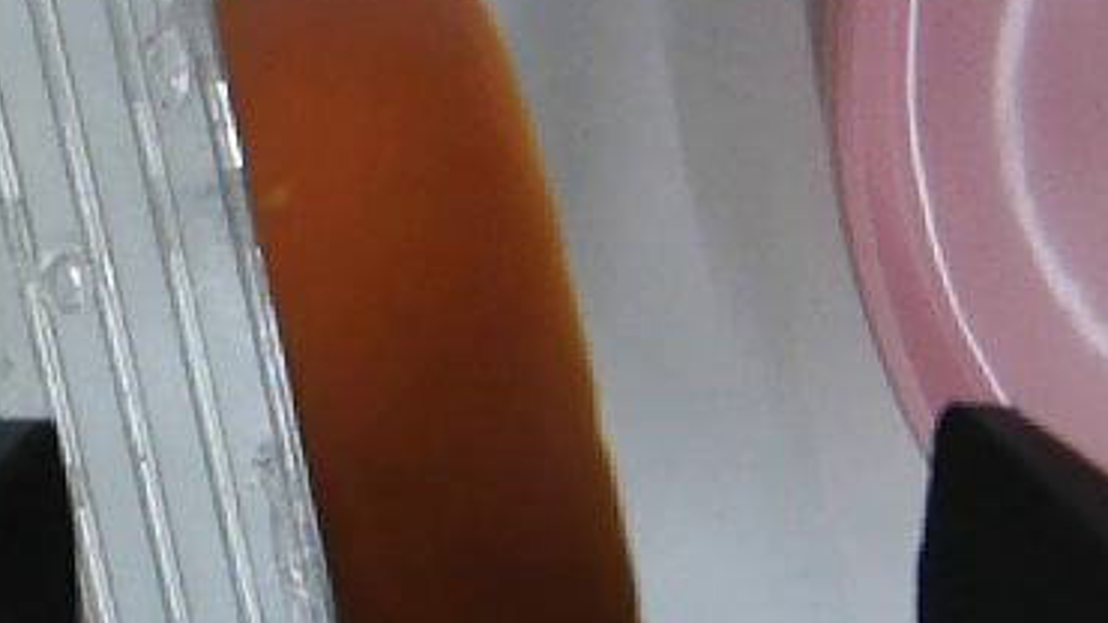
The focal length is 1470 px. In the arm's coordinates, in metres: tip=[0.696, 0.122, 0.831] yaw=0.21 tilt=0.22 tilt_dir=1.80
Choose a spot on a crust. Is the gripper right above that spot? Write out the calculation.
Crust: pixel (438, 375)
Going straight down, the gripper lands at: (490, 518)
Offset right in the image ≈ -0.004 m
Offset up in the image ≈ 0.022 m
Image right, in the arm's axes = (cos(yaw), sin(yaw)) = (cos(0.21), sin(0.21)) = (0.978, 0.208)
Image up, in the arm's axes = (-sin(yaw), cos(yaw)) = (-0.208, 0.978)
Move = offset right × image right + offset up × image up = -0.004 × (0.978, 0.208) + 0.022 × (-0.208, 0.978) = (-0.008, 0.021) m
New position = tip + move = (0.696, 0.122) + (-0.008, 0.021) = (0.688, 0.143) m
Length of the move = √((-0.008)² + 0.021²) = 0.022 m
Lined up (within 0.02 m)? 0.022 ≥ 0.02, so no
